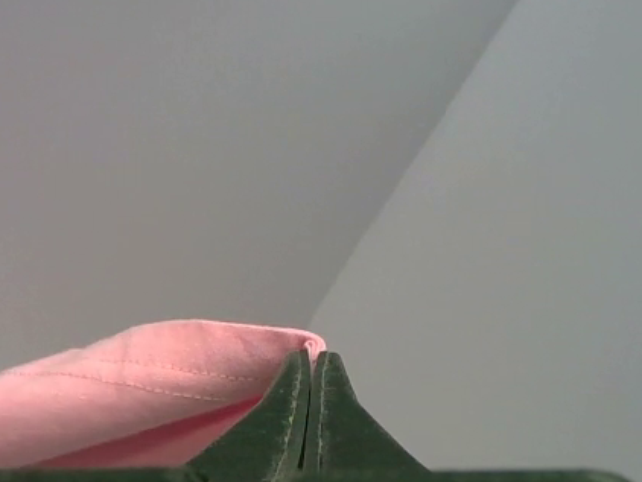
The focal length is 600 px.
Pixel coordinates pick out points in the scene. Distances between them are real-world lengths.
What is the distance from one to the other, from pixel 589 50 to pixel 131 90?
380 mm

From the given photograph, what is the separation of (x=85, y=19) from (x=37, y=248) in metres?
0.217

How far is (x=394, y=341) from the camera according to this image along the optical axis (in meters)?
0.562

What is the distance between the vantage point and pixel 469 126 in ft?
1.867

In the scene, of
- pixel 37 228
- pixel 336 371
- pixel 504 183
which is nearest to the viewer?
pixel 336 371

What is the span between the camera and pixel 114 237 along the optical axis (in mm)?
579

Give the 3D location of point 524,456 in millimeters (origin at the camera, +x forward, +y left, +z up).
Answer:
(420, -149, -158)

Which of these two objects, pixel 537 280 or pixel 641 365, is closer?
pixel 641 365

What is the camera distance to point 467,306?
0.504m

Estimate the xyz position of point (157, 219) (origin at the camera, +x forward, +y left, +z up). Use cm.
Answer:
(58.0, 15.6, 2.0)

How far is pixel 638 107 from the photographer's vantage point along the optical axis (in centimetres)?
43.9

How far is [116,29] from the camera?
491mm

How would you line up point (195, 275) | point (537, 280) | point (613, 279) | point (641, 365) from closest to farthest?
point (641, 365) → point (613, 279) → point (537, 280) → point (195, 275)

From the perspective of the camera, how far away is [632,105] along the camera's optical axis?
0.444m

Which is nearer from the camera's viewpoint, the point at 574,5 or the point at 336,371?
the point at 336,371

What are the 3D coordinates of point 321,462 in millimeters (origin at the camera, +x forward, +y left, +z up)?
(79, 0, -30)

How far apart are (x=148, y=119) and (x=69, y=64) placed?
0.241ft

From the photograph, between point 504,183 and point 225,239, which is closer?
point 504,183

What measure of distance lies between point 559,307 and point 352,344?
0.236 m

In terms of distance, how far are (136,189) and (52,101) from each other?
10.1cm

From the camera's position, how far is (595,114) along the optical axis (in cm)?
46.8

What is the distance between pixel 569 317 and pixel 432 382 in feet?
0.453

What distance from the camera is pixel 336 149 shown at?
0.594 m
